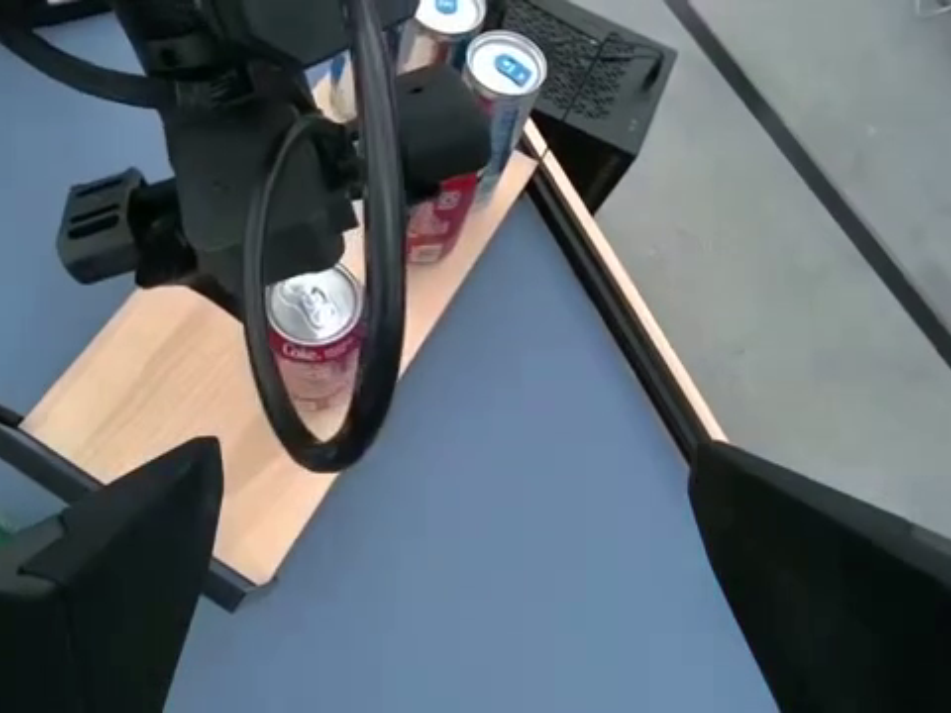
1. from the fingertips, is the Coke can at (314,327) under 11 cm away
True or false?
false
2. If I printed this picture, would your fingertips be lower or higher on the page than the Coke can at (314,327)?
lower
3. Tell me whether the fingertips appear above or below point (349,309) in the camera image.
below
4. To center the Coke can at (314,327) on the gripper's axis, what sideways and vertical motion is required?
left by 6.1 cm and down by 5.2 cm
